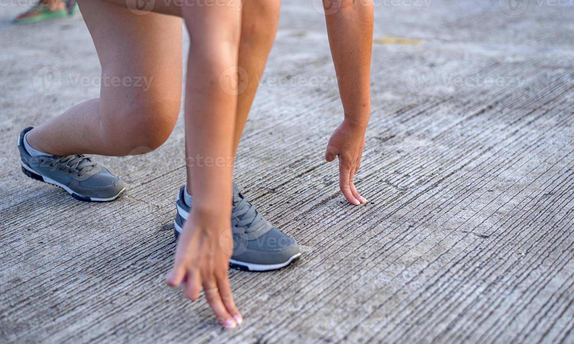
### Check whether the width of the gray sneaker at (249, 236) is under 0.072 m.
no

### Between the black outsole at (239, 265) and the gray sneaker at (249, 236), what's the distance?
0.05 m

### How far away from the viewer does the gray sneaker at (249, 236) sit?
1.38 m

